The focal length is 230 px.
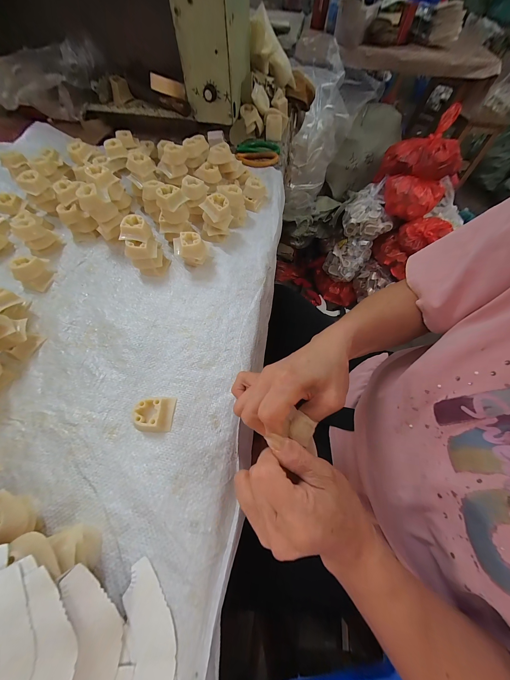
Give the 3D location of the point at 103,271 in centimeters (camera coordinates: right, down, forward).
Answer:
(-24.3, -11.0, 36.3)

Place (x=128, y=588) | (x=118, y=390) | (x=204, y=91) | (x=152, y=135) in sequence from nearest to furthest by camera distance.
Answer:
(x=128, y=588), (x=118, y=390), (x=204, y=91), (x=152, y=135)

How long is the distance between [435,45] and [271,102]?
1194mm

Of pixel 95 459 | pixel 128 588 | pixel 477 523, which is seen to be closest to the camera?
pixel 477 523

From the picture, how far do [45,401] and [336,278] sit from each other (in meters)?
1.163

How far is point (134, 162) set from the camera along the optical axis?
0.378 metres

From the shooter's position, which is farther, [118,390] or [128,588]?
[118,390]

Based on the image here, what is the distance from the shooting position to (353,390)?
14.41 inches

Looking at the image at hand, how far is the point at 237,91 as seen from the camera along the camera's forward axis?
504 mm

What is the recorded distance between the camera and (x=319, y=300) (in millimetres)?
1231

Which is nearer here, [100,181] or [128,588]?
[128,588]

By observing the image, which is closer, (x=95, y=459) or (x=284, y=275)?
(x=95, y=459)

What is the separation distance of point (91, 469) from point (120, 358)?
0.126m

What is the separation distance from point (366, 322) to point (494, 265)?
0.109 meters

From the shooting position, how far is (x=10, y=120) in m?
0.563

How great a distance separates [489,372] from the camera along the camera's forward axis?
176 millimetres

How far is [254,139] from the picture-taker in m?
0.567

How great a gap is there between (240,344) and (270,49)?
2.539 feet

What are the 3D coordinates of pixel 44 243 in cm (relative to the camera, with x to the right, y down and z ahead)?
(-34.6, -15.9, 37.1)

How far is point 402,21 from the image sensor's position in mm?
1009

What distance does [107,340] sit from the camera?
306 millimetres

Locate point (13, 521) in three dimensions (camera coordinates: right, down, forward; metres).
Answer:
(-0.200, 0.150, 0.187)

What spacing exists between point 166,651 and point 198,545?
0.064 meters
